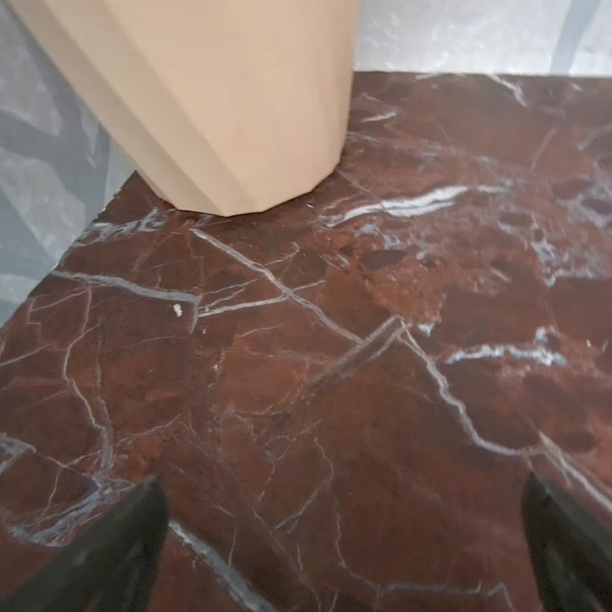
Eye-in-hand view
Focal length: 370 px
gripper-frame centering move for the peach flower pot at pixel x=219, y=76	Left: 57 mm, up: 93 mm.
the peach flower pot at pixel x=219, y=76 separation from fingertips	170 mm.
